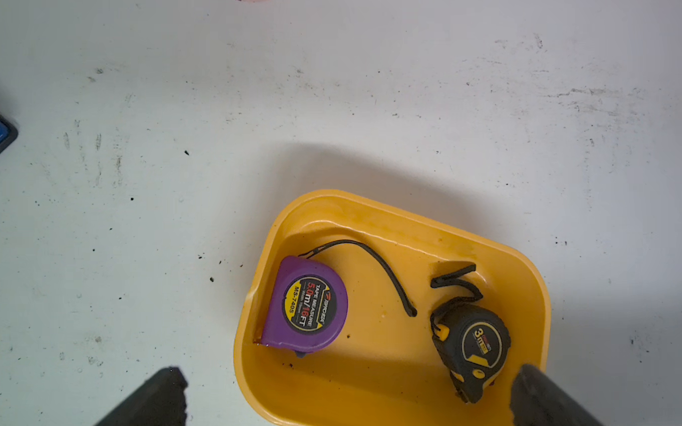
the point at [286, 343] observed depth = 28.2 centimeters
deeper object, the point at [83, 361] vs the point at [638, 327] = the point at [638, 327]
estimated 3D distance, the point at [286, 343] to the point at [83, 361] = 16.7 centimeters
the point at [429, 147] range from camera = 36.0 centimeters
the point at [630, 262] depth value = 38.2 centimeters
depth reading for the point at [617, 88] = 41.2 centimeters
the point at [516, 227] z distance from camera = 36.5 centimeters
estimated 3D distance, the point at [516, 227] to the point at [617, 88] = 23.1 centimeters
